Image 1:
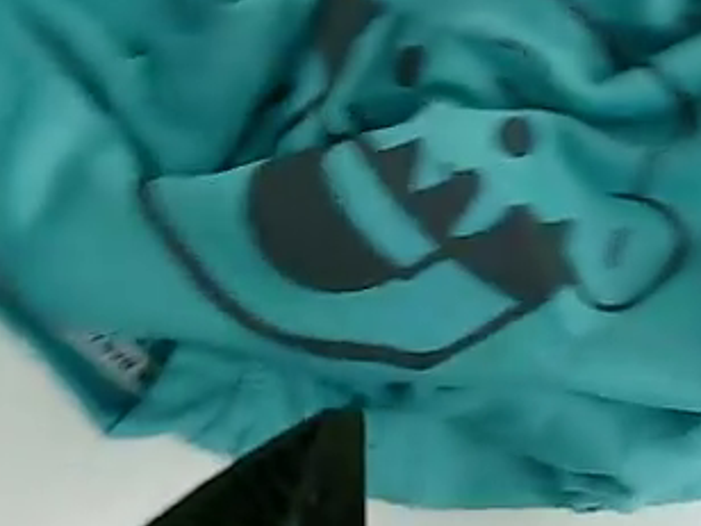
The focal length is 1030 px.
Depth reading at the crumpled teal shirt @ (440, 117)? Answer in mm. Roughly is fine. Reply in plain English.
The depth is 223 millimeters.

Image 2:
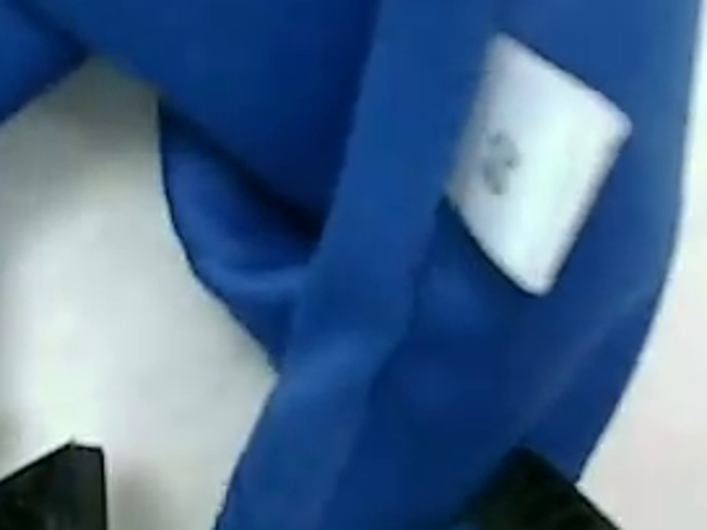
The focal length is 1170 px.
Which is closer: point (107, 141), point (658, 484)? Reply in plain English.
Going with point (107, 141).

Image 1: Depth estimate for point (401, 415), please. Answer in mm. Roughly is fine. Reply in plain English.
233 millimeters or so.

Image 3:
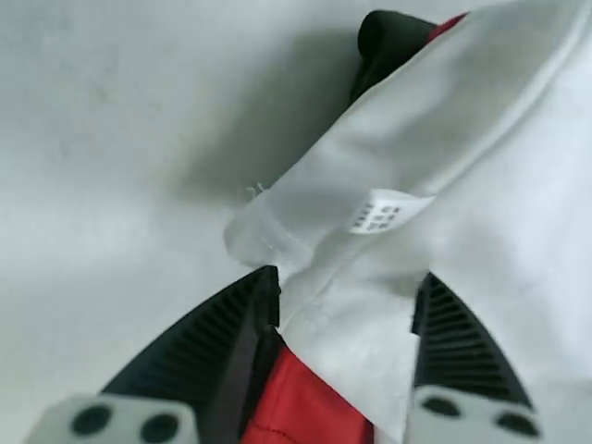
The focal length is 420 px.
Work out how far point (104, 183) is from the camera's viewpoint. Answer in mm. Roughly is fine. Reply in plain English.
Point (104, 183) sits about 137 millimeters away.

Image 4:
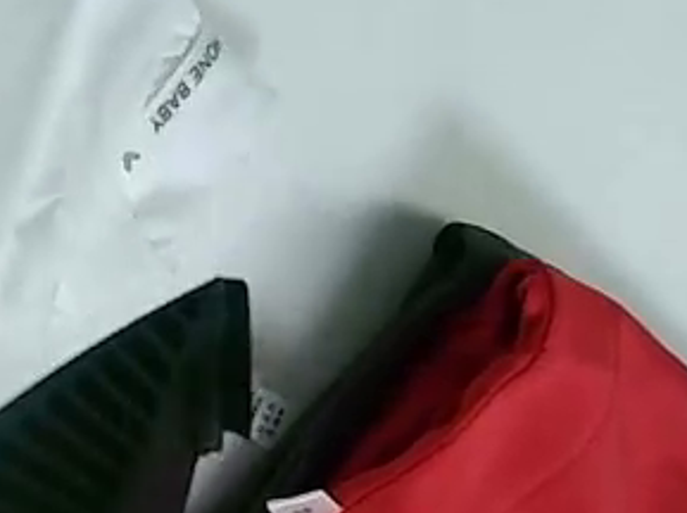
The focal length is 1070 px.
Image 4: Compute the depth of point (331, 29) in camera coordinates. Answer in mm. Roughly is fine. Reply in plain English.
I'd estimate 277 millimeters.

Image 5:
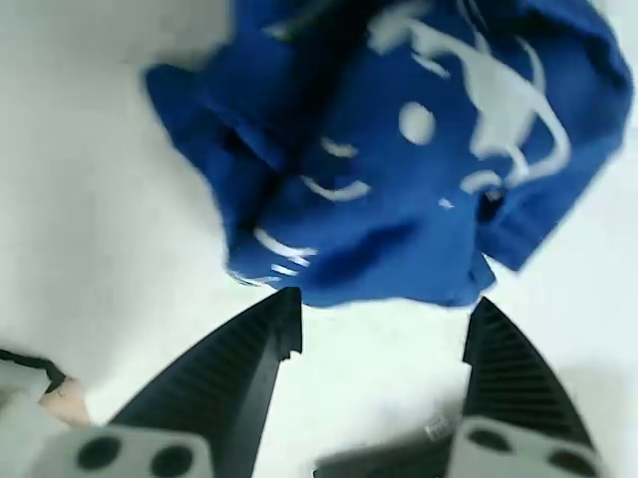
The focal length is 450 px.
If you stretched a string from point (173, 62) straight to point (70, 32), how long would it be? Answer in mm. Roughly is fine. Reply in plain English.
Straight line: 40 millimeters.

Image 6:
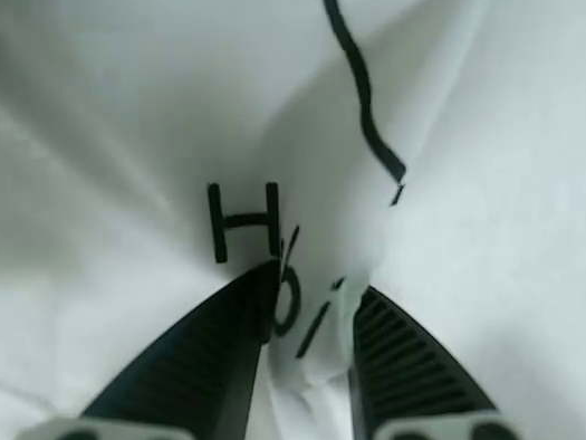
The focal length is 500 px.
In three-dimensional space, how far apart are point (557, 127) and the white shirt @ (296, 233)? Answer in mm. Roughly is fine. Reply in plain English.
Just about 71 millimeters.

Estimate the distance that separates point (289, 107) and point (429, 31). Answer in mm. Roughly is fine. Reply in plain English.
35 millimeters or so.

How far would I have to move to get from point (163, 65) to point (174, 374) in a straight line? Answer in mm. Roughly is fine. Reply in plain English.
The distance is about 67 millimeters.

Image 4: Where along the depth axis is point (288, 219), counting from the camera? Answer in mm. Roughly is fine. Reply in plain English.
283 millimeters from the camera.

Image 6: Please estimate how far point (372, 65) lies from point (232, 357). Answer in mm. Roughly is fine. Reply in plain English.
About 70 millimeters.

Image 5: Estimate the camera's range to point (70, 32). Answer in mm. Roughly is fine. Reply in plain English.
Somewhere near 175 millimeters.

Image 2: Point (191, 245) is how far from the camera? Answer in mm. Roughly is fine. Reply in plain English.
Roughly 123 millimeters.

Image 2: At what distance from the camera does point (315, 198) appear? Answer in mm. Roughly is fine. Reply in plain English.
The depth is 119 millimeters.

